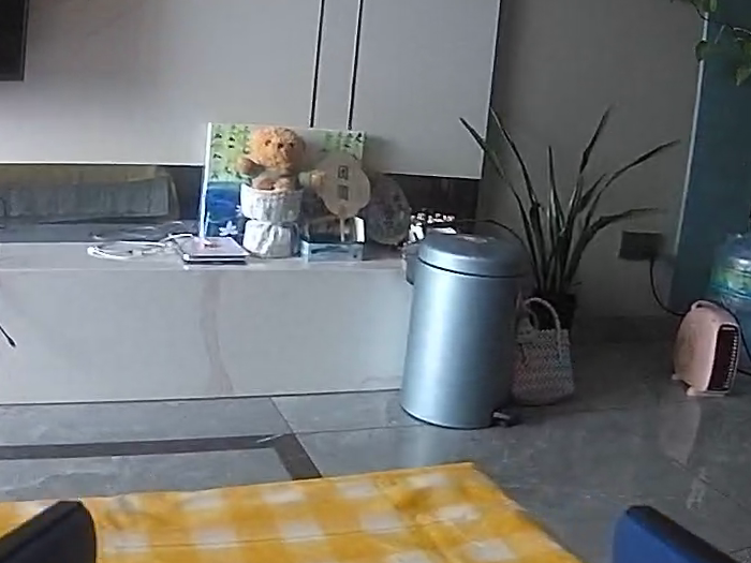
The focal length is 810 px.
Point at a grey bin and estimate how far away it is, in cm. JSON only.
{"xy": [467, 281], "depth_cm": 165.4}
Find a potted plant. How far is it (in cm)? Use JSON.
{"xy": [557, 223], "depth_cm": 204.4}
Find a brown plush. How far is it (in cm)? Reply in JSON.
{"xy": [276, 150], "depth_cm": 180.2}
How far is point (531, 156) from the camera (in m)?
2.155
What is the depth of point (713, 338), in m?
2.001
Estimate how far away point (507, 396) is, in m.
1.795
